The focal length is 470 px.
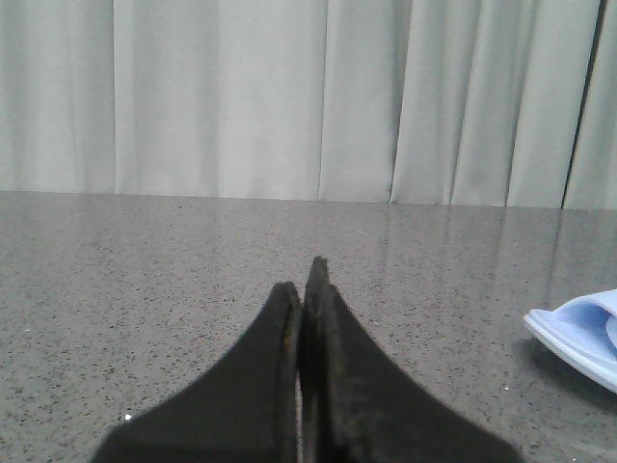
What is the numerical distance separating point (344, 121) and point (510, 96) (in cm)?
26.6

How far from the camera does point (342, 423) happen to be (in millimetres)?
64

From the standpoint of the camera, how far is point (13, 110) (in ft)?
2.268

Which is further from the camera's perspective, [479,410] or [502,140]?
[502,140]

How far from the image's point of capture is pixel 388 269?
482 mm

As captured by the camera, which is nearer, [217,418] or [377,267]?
[217,418]

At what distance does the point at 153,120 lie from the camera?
710mm

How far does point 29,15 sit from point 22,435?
0.618 metres

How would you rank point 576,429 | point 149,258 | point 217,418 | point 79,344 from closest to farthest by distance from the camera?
1. point 217,418
2. point 576,429
3. point 79,344
4. point 149,258

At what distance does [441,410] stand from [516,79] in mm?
778

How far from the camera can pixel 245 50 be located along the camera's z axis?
692 mm

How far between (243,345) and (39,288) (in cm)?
38.6

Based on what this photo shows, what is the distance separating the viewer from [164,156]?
0.726m

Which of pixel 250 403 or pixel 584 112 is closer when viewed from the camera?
pixel 250 403

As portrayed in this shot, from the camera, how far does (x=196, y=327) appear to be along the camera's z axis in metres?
0.352

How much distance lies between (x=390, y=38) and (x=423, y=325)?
476 mm

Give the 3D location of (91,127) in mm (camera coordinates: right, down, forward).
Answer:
(-323, -122, 705)

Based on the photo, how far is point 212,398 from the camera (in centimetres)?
6.7

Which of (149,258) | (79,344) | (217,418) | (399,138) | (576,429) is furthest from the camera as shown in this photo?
(399,138)

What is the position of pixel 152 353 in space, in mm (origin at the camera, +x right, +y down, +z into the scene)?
(-104, 95, 316)

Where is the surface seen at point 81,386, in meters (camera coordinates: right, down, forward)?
(-0.134, 0.104, 0.280)

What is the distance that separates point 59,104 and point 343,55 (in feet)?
1.381

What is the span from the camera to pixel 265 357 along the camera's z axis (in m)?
0.081
